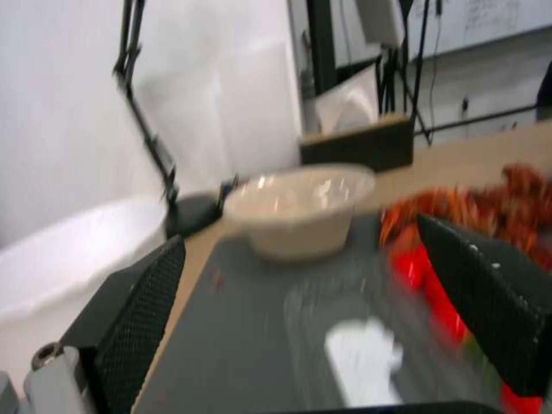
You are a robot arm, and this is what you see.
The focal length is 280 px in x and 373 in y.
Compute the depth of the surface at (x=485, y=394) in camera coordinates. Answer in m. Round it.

~0.19 m

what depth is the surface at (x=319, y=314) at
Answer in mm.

~292 mm

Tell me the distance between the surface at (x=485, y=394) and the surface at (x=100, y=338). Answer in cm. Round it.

~23 cm

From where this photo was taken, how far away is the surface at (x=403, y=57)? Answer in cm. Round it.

~205 cm

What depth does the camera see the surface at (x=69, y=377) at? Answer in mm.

~63 mm

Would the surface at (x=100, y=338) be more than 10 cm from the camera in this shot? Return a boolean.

False

